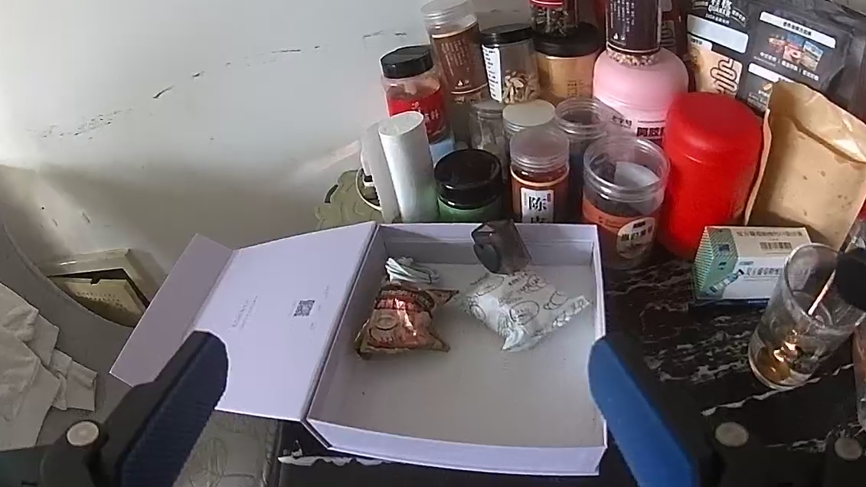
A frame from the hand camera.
Left/right direction to push the small dark cap at 501,247 to the small medicine carton at 750,266: right.
If the small medicine carton at 750,266 were picked up and set down at the white packet at 524,312, it would have traveled across the image to the left.
To place the red canister at the brown snack packet at 402,324, the robot would have to move it horizontally to the left in the image.
The way the red canister must go, vertically in the frame, to land at the white packet at 524,312 is down.
